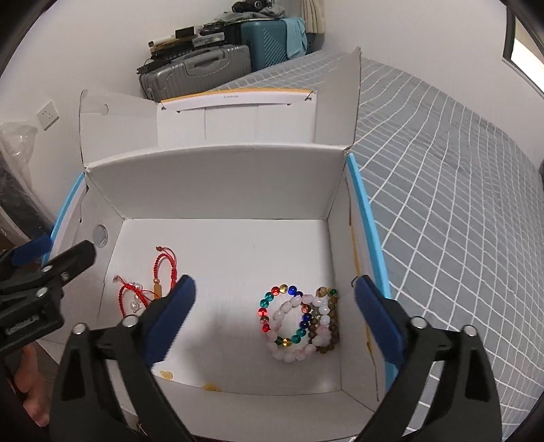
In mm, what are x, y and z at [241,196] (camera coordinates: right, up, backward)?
(-44, 30, -246)

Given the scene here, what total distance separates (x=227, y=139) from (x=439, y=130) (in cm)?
67.5

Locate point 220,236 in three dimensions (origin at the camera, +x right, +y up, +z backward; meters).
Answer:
(-0.076, -0.019, -0.270)

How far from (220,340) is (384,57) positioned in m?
1.258

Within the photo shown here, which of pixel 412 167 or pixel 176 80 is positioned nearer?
pixel 412 167

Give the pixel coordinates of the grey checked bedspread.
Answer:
(459,204)

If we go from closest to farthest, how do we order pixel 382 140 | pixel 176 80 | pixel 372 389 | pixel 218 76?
pixel 372 389, pixel 382 140, pixel 176 80, pixel 218 76

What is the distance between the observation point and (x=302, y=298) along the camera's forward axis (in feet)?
0.721

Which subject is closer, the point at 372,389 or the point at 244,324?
the point at 372,389

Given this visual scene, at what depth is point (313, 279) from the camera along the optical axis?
23.8 cm

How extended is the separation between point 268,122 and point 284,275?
297mm

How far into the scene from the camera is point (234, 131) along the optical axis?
1.270 feet

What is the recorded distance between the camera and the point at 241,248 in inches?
10.24

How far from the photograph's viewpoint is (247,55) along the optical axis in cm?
68.0

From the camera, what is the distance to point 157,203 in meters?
0.254

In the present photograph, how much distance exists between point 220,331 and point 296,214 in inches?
6.84

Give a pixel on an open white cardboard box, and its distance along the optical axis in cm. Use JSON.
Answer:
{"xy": [221, 177], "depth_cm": 22.0}

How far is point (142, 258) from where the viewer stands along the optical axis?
0.248m

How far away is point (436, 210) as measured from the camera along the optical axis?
0.305 m
